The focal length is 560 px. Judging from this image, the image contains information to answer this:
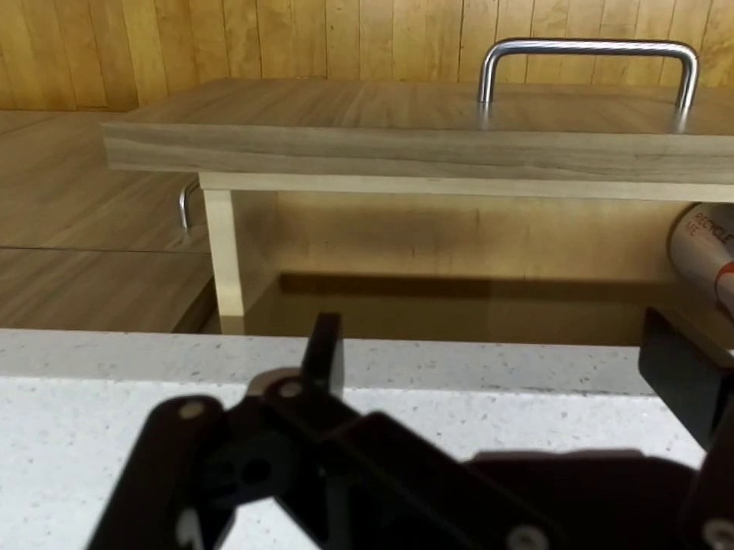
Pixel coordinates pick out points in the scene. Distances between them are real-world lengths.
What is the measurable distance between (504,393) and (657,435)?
0.209 feet

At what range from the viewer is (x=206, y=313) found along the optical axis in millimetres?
355

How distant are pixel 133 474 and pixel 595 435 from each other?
0.189m

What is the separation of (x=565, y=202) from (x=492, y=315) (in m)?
0.085

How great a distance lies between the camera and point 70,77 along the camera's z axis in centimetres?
105.6

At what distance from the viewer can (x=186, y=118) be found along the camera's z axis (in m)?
0.245

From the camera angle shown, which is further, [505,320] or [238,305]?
[505,320]

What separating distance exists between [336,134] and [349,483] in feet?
0.550

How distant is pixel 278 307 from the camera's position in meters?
0.350

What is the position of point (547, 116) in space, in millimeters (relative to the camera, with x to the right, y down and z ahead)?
(81, -71, 249)

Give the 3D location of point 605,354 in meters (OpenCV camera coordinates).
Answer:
(0.103, 0.034, 0.239)

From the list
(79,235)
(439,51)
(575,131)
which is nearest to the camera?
(575,131)

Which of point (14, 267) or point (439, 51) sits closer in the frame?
point (14, 267)

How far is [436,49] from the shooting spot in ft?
3.195

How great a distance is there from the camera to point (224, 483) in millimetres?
111

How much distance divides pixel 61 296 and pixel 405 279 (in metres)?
0.216

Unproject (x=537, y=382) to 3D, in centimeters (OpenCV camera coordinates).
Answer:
(6.8, 4.3, 22.3)

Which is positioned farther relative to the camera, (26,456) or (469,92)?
(469,92)

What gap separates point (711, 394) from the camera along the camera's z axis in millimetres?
125

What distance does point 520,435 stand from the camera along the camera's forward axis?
23.0cm

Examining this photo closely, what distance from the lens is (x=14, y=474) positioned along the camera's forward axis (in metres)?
0.251

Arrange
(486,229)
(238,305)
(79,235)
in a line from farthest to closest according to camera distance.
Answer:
(79,235), (486,229), (238,305)

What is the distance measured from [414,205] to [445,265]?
45mm
